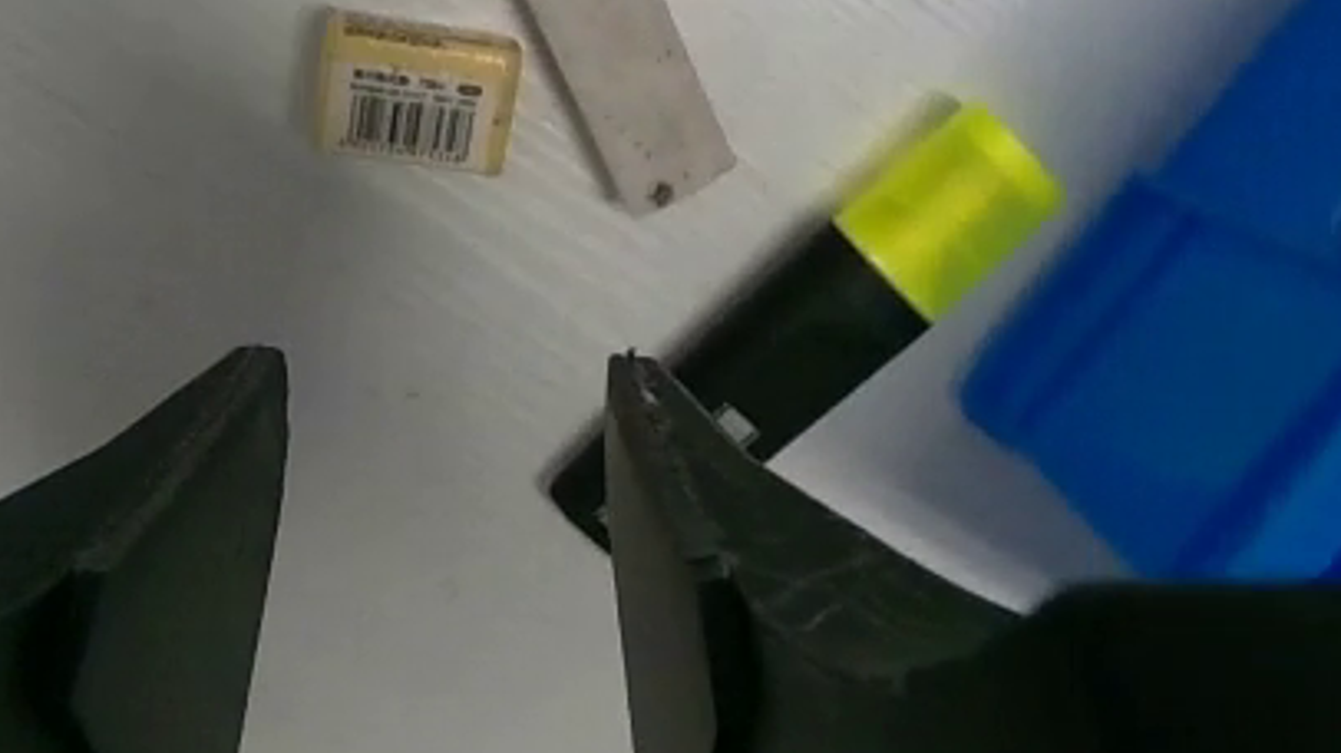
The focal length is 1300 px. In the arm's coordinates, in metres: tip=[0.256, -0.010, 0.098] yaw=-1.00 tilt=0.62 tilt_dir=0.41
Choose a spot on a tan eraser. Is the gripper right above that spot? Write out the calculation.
Tan eraser: pixel (417, 87)
Where the gripper would land: (406, 200)
Error right in the picture ≈ 0.002 m
Error up in the picture ≈ 0.022 m
Picture right, in the arm's axes = (cos(yaw), sin(yaw)) = (cos(-1.00), sin(-1.00)) = (0.540, -0.841)
Picture up, in the arm's axes = (-sin(yaw), cos(yaw)) = (0.841, 0.540)
Move = error right × picture right + error up × picture up = 0.002 × (0.540, -0.841) + 0.022 × (0.841, 0.540) = (0.020, 0.010) m
New position = tip + move = (0.256, -0.010) + (0.020, 0.010) = (0.276, 0.000) m
Distance to move = √(0.020² + 0.010²) = 0.022 m
Lined up (within 0.02 m)? 0.022 ≥ 0.02, so no
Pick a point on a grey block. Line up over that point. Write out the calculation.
Grey block: pixel (612, 41)
Where the gripper would land: (406, 200)
Error right in the picture ≈ 0.035 m
Error up in the picture ≈ 0.029 m
Picture right, in the arm's axes = (cos(yaw), sin(yaw)) = (cos(-1.00), sin(-1.00)) = (0.540, -0.841)
Picture up, in the arm's axes = (-sin(yaw), cos(yaw)) = (0.841, 0.540)
Move = error right × picture right + error up × picture up = 0.035 × (0.540, -0.841) + 0.029 × (0.841, 0.540) = (0.043, -0.014) m
New position = tip + move = (0.256, -0.010) + (0.043, -0.014) = (0.299, -0.024) m
Distance to move = √(0.043² + (-0.014)²) = 0.045 m
Lined up before the move (within 0.02 m)? 0.045 ≥ 0.02, so no
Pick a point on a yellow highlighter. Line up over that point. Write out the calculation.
Yellow highlighter: pixel (843, 295)
Where the gripper would land: (406, 200)
Error right in the picture ≈ 0.075 m
Error up in the picture ≈ -0.014 m
Picture right, in the arm's axes = (cos(yaw), sin(yaw)) = (cos(-1.00), sin(-1.00)) = (0.540, -0.841)
Picture up, in the arm's axes = (-sin(yaw), cos(yaw)) = (0.841, 0.540)
Move = error right × picture right + error up × picture up = 0.075 × (0.540, -0.841) + (-0.014) × (0.841, 0.540) = (0.029, -0.071) m
New position = tip + move = (0.256, -0.010) + (0.029, -0.071) = (0.285, -0.081) m
Distance to move = √(0.029² + (-0.071)²) = 0.077 m
Lined up before the move (within 0.02 m)? 0.077 ≥ 0.02, so no
